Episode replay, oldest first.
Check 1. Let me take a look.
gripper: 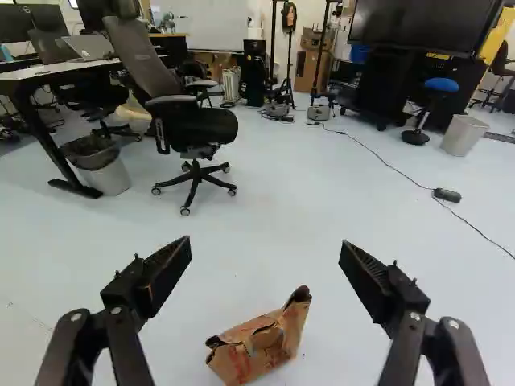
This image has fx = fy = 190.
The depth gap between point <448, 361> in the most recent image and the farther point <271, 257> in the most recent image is 1.07m.
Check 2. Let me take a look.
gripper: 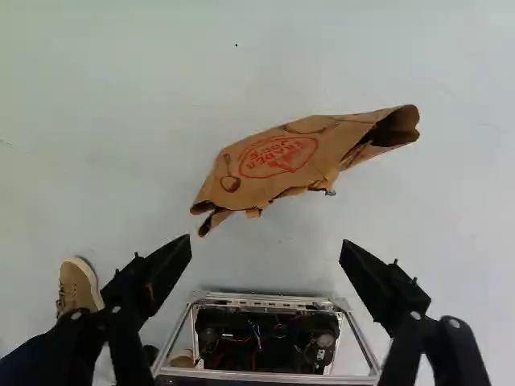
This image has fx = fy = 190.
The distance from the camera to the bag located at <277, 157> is 0.42m.
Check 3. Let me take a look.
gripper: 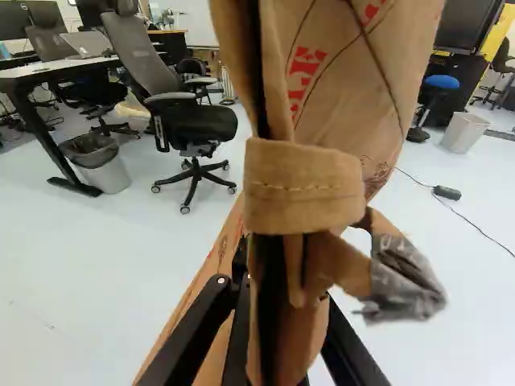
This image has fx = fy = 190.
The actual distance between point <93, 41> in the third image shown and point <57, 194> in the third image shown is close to 1.23m.
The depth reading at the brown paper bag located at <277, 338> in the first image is 0.63m.
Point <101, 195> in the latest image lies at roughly 1.57m from the camera.
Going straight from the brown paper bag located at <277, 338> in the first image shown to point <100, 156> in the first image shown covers 1.47m.
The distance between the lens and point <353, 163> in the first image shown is 2.04m.
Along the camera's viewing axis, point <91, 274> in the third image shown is 1.05m out.
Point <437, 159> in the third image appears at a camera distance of 2.09m.
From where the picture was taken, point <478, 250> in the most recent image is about 1.19m away.
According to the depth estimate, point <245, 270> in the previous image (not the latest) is 0.72m from the camera.
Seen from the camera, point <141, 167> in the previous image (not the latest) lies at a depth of 0.63m.
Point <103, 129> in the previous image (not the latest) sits 0.60m from the camera.
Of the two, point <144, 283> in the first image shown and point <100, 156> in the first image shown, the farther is point <100, 156> in the first image shown.
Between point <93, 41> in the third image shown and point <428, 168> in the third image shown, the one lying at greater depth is point <428, 168> in the third image shown.
